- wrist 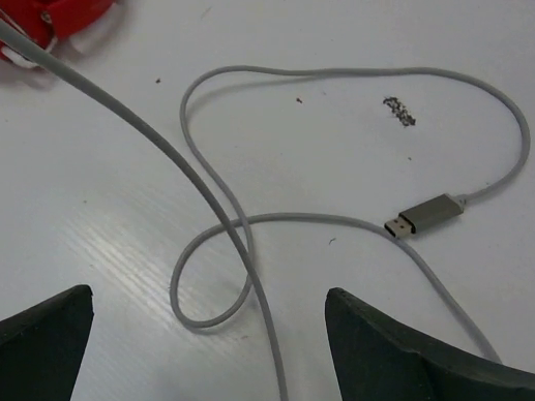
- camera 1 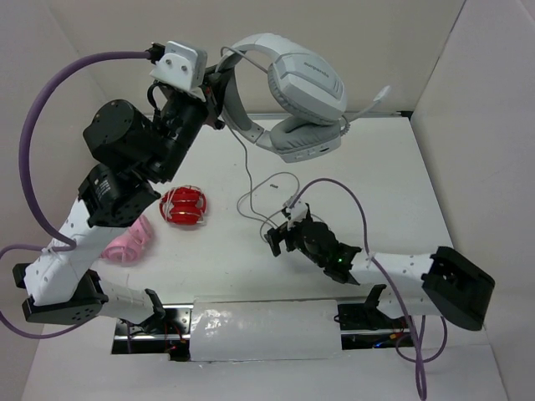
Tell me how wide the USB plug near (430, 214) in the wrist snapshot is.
0.6 inches
